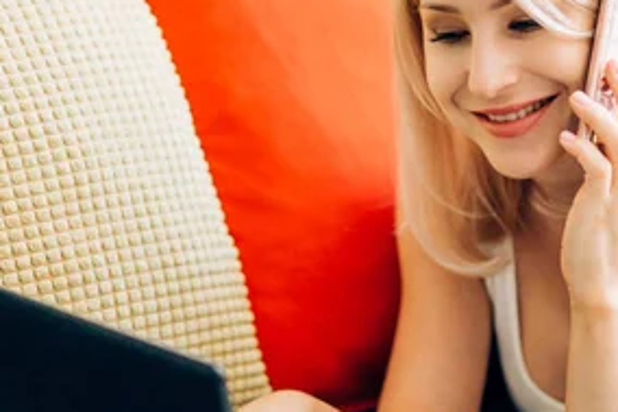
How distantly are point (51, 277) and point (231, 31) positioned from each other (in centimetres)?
32

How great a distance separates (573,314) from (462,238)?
0.23m

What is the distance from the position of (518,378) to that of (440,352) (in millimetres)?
83

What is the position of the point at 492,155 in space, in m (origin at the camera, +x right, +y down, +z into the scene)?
(0.15, -0.04, 1.41)

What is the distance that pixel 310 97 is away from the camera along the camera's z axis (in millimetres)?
1610

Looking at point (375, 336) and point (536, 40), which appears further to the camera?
point (375, 336)

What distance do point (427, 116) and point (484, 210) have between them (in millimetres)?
113

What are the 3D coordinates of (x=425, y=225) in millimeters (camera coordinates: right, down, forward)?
(105, 18, 1543)

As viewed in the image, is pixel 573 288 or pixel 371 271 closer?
pixel 573 288

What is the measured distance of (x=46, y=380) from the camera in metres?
1.07

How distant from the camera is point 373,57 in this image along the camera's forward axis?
5.47 feet

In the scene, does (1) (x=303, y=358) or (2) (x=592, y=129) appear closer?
(2) (x=592, y=129)

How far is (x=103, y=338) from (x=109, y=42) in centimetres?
53

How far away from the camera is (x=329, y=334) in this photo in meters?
1.60

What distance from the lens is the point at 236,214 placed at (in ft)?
5.17

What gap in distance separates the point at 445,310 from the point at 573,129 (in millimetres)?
242

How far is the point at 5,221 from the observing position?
139cm

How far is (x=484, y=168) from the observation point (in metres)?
1.56

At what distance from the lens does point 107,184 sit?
4.73 feet

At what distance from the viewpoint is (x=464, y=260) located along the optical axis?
156cm

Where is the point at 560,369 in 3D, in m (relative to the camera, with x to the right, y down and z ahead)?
(0.23, 0.15, 1.57)
